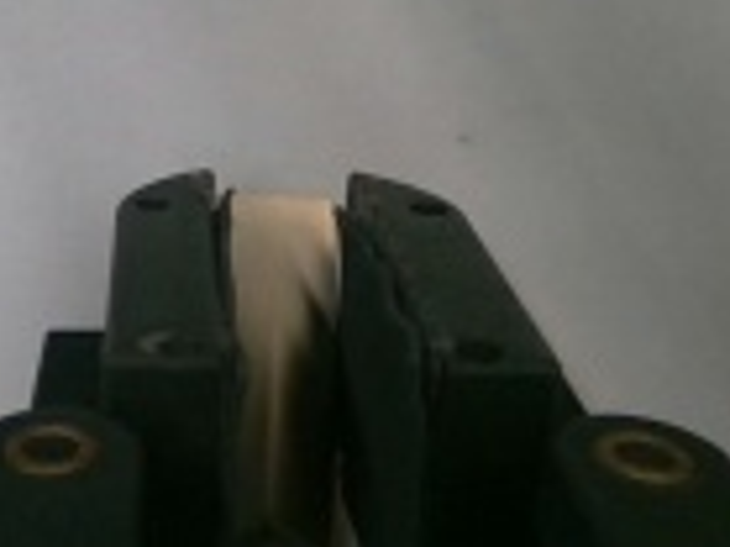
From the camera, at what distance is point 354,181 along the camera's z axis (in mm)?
108

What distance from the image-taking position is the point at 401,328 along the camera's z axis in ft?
0.255

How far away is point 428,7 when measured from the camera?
0.130 m

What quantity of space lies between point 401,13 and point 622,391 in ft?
0.154

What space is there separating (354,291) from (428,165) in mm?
38

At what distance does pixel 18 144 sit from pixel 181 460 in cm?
6.1

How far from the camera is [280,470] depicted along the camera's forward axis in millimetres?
91

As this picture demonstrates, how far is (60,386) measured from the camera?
0.259ft

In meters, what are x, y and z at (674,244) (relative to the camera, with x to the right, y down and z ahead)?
(0.031, -0.003, 0.124)

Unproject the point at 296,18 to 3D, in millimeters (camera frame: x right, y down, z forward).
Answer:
(-8, -29, 128)

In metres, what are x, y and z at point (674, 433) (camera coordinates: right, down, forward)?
(0.018, 0.009, 0.072)

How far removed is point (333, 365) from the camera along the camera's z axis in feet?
0.307

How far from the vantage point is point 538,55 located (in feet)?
0.426

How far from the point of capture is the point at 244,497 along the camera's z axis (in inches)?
3.54

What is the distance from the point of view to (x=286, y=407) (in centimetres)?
9.2

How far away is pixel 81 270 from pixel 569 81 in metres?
0.057
